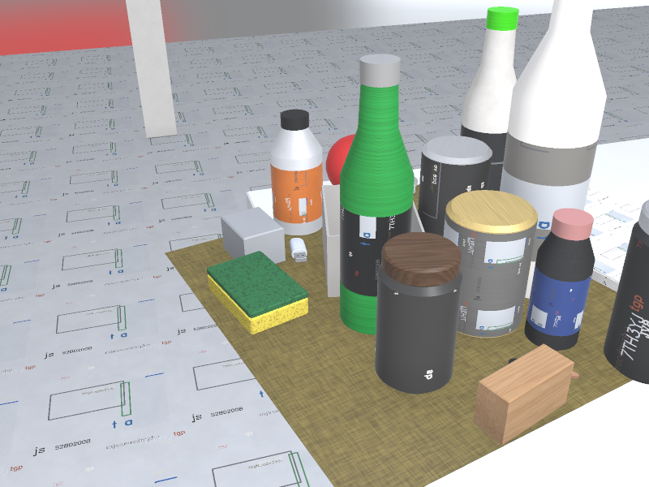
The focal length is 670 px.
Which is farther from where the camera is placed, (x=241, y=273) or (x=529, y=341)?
(x=241, y=273)

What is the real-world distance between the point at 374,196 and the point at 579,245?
164 millimetres

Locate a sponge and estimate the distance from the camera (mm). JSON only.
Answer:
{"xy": [257, 291], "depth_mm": 598}

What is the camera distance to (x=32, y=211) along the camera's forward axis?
2487 mm

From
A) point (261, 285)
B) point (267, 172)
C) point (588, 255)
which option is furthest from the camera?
point (267, 172)

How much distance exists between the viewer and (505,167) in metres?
0.597

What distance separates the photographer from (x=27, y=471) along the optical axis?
1.415 m

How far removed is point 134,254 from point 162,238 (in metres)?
0.129

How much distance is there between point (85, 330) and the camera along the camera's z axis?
1.843 meters

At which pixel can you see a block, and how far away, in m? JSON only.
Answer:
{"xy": [253, 234], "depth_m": 0.658}

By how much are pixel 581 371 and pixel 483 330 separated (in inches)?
3.23

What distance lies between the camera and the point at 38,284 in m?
2.051

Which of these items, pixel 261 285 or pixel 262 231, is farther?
pixel 262 231

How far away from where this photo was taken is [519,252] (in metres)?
0.532

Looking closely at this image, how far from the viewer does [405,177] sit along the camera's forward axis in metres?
0.520

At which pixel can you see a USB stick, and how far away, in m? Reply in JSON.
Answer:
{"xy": [298, 249], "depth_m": 0.691}

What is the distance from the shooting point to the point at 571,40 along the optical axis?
528 millimetres

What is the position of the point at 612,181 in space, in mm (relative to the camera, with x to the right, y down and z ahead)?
(368, -79, 853)

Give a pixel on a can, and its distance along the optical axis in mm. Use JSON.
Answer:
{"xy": [492, 259], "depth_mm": 531}

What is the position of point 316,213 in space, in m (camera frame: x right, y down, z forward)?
(-0.008, -0.033, 0.736)

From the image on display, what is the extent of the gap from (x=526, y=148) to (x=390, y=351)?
0.696ft
